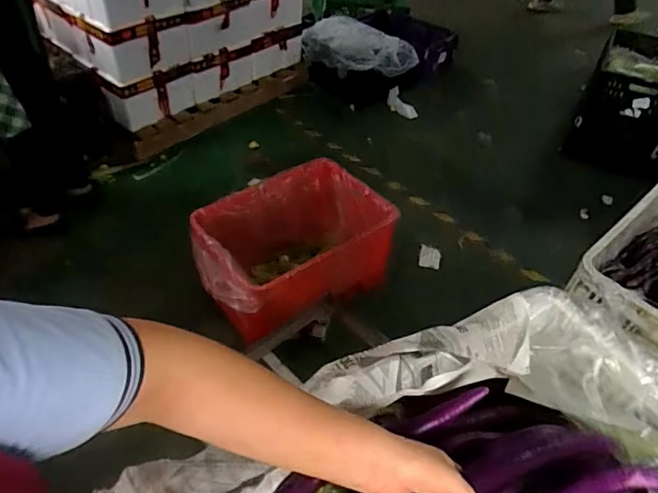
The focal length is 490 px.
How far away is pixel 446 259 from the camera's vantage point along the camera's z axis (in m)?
1.989

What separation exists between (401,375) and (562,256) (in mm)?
1847

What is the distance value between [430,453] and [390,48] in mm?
2550

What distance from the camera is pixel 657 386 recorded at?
55.8cm

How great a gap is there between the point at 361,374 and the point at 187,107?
2387mm

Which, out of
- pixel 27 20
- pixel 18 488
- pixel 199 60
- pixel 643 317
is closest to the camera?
pixel 18 488

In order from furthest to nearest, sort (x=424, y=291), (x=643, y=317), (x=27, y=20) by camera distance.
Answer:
(x=424, y=291)
(x=27, y=20)
(x=643, y=317)

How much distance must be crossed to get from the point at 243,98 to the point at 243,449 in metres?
2.623

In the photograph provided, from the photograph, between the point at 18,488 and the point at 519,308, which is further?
the point at 519,308

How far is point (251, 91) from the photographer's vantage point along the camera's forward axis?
2.807 meters

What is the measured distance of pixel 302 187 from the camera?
5.912 ft

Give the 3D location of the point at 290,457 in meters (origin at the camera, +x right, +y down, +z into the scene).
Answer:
(-0.032, 0.175, 0.404)

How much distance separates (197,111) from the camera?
261.3 cm

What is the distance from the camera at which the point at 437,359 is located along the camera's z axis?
22.12 inches

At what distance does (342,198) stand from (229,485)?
1.433 metres

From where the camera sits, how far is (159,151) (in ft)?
8.297

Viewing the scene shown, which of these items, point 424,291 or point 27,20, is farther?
point 424,291

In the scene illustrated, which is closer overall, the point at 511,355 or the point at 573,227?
the point at 511,355

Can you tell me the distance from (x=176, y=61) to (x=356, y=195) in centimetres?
136.4

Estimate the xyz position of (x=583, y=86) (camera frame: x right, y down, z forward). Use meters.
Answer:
(1.168, -0.740, 2.353)

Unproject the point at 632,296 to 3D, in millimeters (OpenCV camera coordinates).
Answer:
(601, 100, 1022)

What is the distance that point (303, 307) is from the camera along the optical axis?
157.5 cm

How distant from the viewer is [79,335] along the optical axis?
1.003 ft
